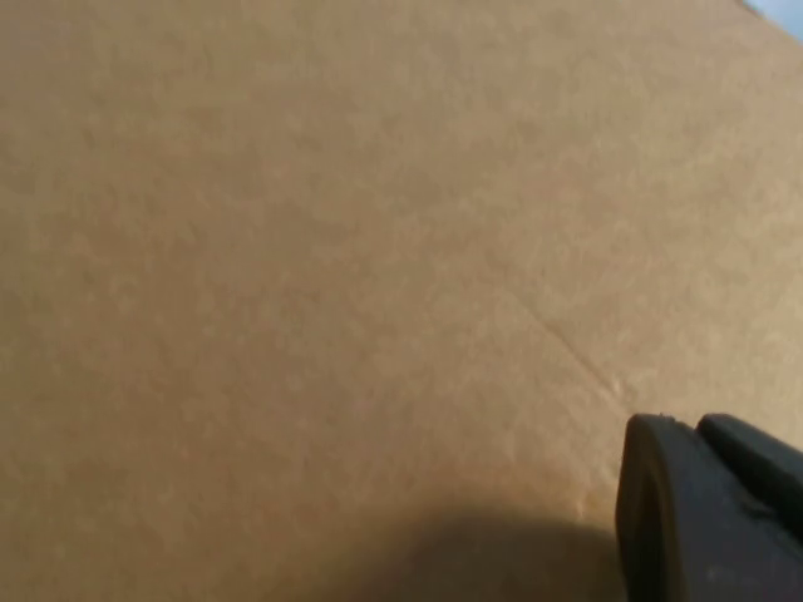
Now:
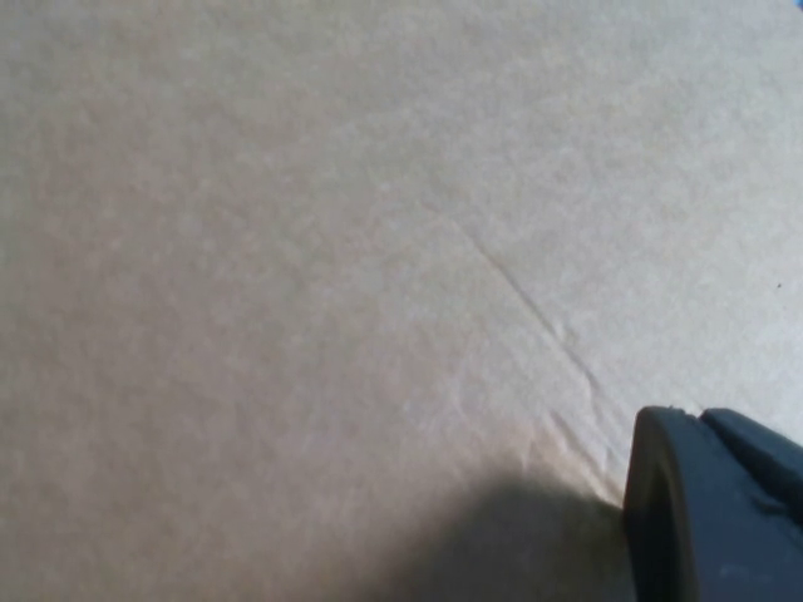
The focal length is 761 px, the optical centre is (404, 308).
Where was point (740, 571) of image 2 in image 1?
on the gripper
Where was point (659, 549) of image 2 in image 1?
on the gripper
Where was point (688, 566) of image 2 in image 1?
on the gripper
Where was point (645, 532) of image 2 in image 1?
on the gripper
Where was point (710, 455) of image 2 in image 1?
on the gripper
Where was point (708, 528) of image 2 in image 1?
on the gripper
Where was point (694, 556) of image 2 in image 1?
on the gripper
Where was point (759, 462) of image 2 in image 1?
on the gripper
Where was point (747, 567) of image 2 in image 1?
on the gripper
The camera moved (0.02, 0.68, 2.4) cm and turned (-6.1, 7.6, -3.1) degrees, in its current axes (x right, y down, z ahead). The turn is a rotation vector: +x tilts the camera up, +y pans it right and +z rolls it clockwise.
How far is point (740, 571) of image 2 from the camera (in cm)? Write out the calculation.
Same point in image 1: it moves with the camera, so can't triangulate
Depth by eye ≈ 7.7 cm
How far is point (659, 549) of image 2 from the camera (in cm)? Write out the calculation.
Same point in image 1: it moves with the camera, so can't triangulate
Depth by eye ≈ 10.2 cm
